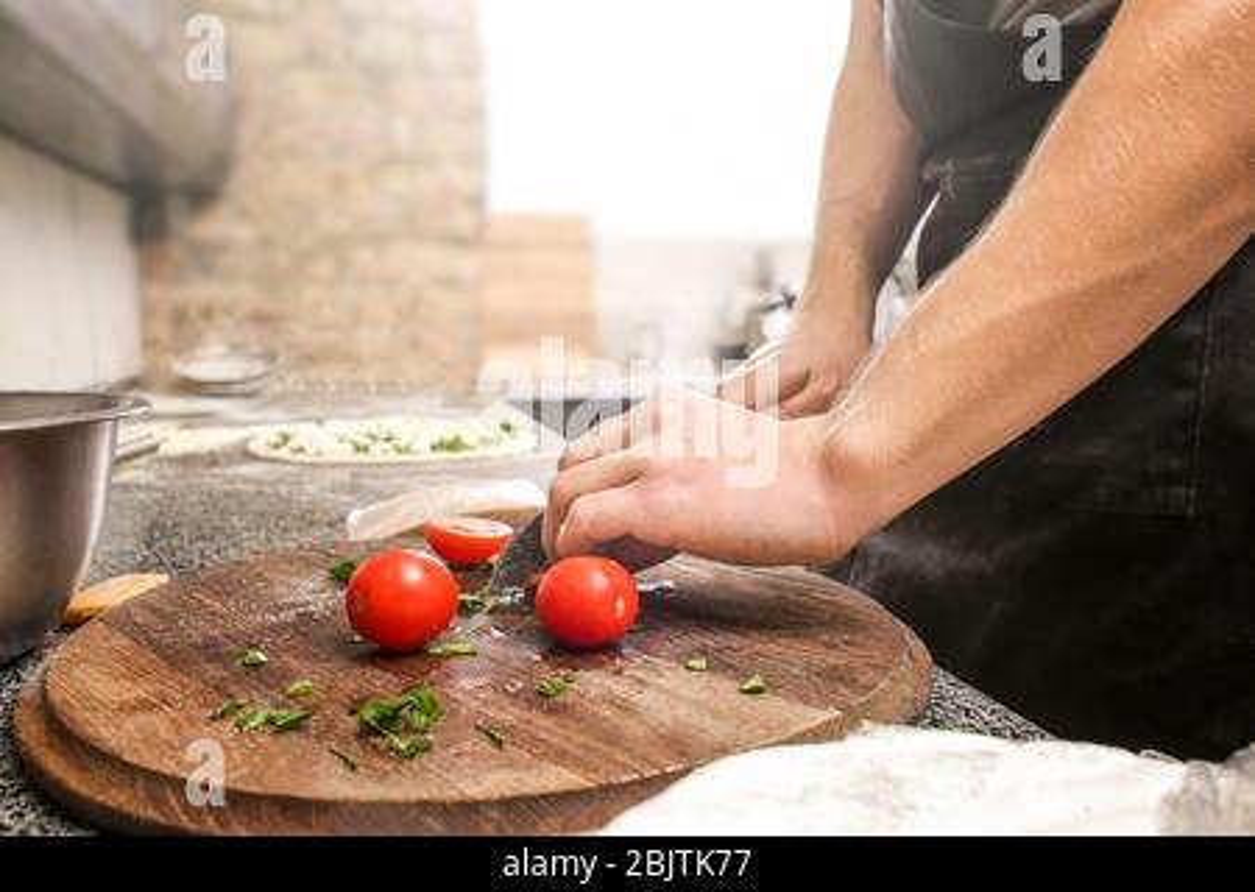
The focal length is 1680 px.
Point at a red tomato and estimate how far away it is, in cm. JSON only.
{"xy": [402, 600], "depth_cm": 75.4}
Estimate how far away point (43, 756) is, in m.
0.674
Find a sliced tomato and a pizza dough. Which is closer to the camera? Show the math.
Sliced tomato: at (467, 539), depth ≈ 93.4 cm
Pizza dough: at (397, 439), depth ≈ 158.8 cm
Depths: 93.4 < 158.8
Closer to the camera: sliced tomato
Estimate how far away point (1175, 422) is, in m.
0.883
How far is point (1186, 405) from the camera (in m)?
0.880
